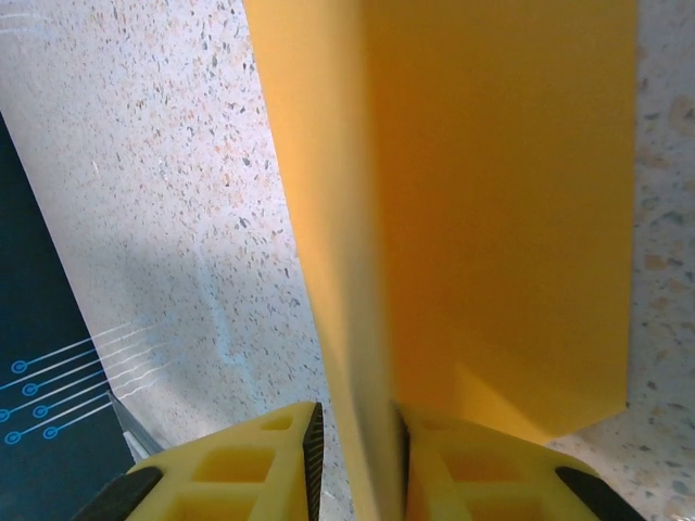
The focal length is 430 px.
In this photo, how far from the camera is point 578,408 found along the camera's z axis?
8.7cm

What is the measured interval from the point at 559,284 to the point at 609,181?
0.020 metres

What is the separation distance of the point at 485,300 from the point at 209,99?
0.126 m

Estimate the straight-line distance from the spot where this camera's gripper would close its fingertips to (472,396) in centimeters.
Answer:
2.7

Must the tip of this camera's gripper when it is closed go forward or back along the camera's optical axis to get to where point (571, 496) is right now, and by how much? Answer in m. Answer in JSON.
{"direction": "back", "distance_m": 0.038}

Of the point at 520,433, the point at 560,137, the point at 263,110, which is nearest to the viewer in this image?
the point at 560,137

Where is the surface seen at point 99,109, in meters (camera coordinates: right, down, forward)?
(-0.148, -0.092, 0.249)

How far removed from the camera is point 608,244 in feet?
0.241

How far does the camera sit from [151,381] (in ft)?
1.304

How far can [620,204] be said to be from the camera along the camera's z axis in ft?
0.232

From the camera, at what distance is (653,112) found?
64 mm

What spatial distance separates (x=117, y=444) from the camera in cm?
67.4

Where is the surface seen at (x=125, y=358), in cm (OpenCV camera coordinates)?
(-24.4, 10.2, 46.0)

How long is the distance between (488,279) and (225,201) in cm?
12.2

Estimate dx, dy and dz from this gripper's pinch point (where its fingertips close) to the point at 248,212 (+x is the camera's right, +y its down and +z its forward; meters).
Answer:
(-0.040, -0.055, 0.070)

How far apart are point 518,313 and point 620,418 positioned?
0.029m

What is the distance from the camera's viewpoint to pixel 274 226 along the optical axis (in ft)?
0.502

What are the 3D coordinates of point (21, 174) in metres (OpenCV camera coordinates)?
(-0.422, -0.117, 0.541)

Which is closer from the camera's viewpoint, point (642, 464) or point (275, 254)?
point (642, 464)

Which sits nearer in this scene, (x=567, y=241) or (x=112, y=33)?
(x=567, y=241)

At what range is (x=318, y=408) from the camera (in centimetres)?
8.8

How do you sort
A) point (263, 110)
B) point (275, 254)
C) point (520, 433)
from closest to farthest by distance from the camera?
point (520, 433) < point (263, 110) < point (275, 254)

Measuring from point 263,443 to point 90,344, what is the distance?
0.667m

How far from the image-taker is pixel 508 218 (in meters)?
0.079

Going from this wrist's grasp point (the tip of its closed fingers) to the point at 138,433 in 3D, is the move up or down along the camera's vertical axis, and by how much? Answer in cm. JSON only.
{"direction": "down", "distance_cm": 19.4}

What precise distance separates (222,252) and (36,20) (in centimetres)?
23.6
